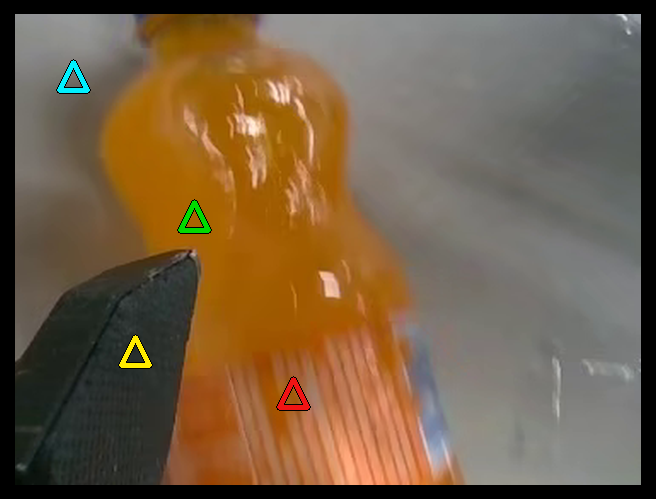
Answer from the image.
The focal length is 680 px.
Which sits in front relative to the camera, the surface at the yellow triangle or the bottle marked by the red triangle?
The surface at the yellow triangle.
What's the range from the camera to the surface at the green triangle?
Approx. 0.127 meters.
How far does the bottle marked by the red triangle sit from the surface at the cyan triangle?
Approx. 0.091 meters.
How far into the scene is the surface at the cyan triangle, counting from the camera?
Approx. 0.158 meters.
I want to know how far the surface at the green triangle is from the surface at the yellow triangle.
Approx. 0.052 meters.
